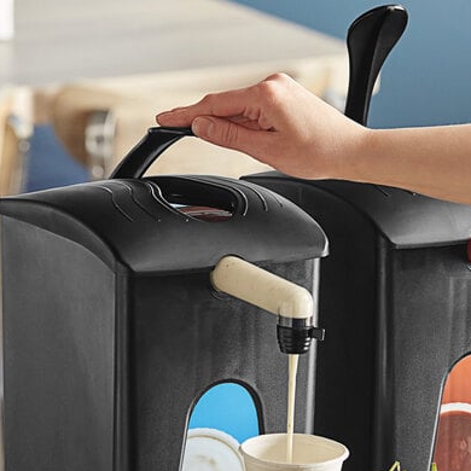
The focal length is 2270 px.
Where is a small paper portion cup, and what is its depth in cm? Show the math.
Location: (302, 467)
Edge pixels: (243, 458), (342, 465)
Span in the image = sqrt((342 - 243)**2 + (465 - 458)**2) = 99 px
Physical span ~ 6.5 cm
Distance from the camera = focal length * physical span / span in the image = 2270 * 6.5 / 99 = 149.0 cm
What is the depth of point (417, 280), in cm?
163.4
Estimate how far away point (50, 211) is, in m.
1.562
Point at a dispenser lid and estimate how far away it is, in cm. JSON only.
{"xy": [173, 221], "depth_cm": 153.5}
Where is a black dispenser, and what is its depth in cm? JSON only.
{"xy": [132, 383], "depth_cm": 152.8}
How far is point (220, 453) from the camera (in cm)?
159.2
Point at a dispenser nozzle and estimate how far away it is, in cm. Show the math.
Location: (271, 301)
Edge pixels: (220, 260), (321, 338)
Span in the image = sqrt((321 - 220)**2 + (338 - 260)**2) = 128 px
Physical span ~ 8.3 cm
Distance from the camera = focal length * physical span / span in the image = 2270 * 8.3 / 128 = 147.2 cm
